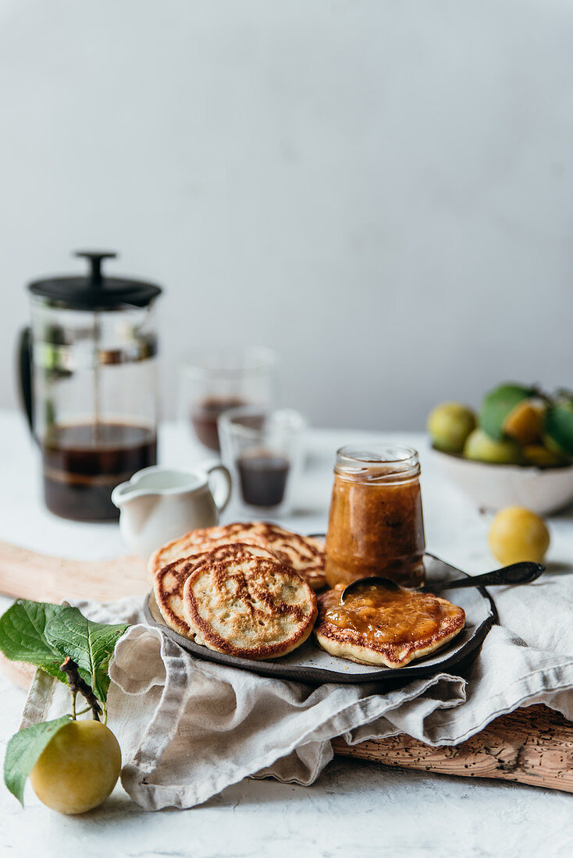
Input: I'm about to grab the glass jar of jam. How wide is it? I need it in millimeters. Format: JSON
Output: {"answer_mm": 68}
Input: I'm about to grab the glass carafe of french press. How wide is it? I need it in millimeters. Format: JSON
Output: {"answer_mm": 122}
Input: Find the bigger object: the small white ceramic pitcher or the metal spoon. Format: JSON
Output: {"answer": "metal spoon"}
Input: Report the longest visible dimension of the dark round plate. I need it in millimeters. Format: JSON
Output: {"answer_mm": 220}
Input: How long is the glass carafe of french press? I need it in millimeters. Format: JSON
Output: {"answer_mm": 247}
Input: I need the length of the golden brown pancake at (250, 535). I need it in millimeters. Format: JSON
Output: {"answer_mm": 131}
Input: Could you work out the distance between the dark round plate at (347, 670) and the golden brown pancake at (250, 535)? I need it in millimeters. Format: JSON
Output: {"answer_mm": 187}
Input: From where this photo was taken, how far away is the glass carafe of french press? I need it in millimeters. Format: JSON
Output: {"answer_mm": 1211}
